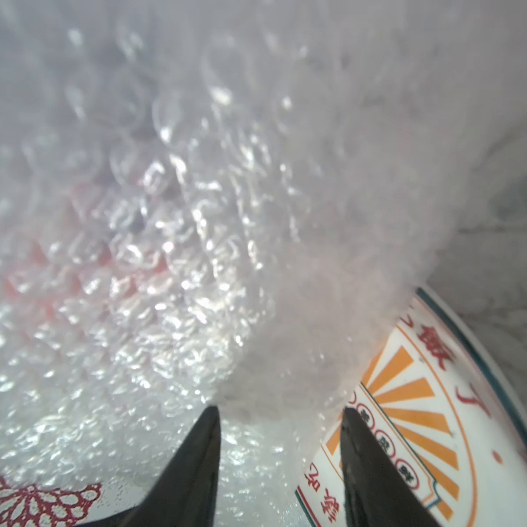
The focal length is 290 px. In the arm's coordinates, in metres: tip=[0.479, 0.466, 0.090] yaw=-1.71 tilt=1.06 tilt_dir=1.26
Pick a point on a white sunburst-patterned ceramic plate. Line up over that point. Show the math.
White sunburst-patterned ceramic plate: at (434, 399)
Going straight down, the gripper lands at: (398, 369)
Gap right in the image ≈ 0.016 m
Gap up in the image ≈ -0.003 m
Image right, in the arm's axes = (cos(yaw), sin(yaw)) = (cos(-1.71), sin(-1.71)) = (-0.139, -0.990)
Image up, in the arm's axes = (-sin(yaw), cos(yaw)) = (0.990, -0.139)
Move = gap right * image right + gap up * image up = 0.016 * (-0.139, -0.990) + (-0.003) * (0.990, -0.139) = (-0.005, -0.015) m
New position = tip + move = (0.479, 0.466) + (-0.005, -0.015) = (0.474, 0.451) m
Length of the move = sqrt((-0.005)^2 + (-0.015)^2) = 0.016 m
Lined up already (within 0.02 m)? 0.016 < 0.02, so yes
